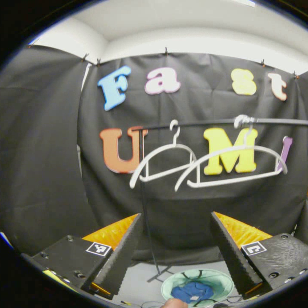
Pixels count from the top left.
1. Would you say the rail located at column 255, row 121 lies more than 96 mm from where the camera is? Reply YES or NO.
YES.
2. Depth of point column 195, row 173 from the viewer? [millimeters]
703 mm, roughly.
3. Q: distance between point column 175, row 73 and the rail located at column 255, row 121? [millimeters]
Looks like 653 mm.
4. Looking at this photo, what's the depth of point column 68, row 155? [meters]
Looks like 0.692 m.
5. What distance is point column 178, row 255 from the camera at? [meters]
Looks like 0.778 m.
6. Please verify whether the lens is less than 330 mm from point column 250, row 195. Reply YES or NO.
NO.
